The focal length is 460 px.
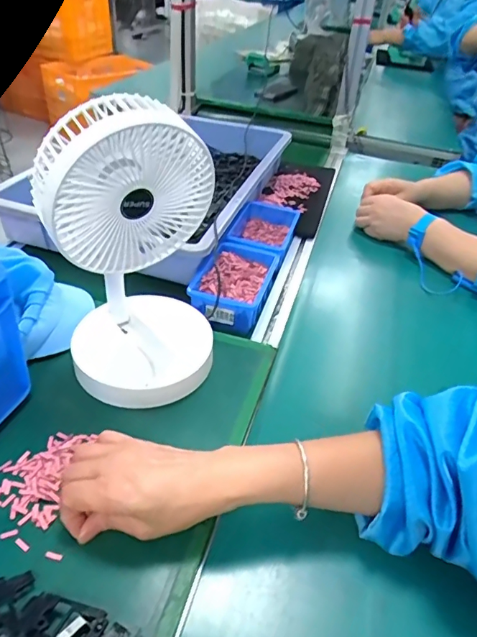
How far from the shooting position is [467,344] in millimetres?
730

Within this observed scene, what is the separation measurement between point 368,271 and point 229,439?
44.4 centimetres

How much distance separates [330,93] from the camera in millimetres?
1147

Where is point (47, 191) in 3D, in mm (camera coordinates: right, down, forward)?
(-153, -101, 370)

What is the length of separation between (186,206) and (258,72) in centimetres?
120.0

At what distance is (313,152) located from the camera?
1205 millimetres

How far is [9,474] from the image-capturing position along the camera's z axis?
1.382 feet

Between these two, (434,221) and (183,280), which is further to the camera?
(434,221)

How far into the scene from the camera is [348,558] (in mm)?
403

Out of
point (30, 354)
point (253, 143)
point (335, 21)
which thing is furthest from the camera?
point (335, 21)

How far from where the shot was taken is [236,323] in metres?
0.620

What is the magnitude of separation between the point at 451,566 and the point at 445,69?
1.666 meters

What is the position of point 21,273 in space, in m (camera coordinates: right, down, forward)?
(-0.262, -0.054, 0.558)

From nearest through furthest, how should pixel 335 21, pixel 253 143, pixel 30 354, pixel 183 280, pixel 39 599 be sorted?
1. pixel 39 599
2. pixel 30 354
3. pixel 183 280
4. pixel 253 143
5. pixel 335 21

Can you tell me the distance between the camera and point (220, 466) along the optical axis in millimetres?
375

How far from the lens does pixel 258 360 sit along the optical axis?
549 millimetres

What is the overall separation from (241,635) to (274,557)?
6.6 centimetres

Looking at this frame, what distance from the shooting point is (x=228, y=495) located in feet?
1.177

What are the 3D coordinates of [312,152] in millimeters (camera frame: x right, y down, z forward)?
(192, -434, 1206)

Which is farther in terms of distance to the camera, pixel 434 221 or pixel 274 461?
pixel 434 221

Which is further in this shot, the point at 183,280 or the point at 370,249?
the point at 370,249

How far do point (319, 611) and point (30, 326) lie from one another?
40.2 cm

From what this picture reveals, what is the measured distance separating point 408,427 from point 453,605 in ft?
0.474
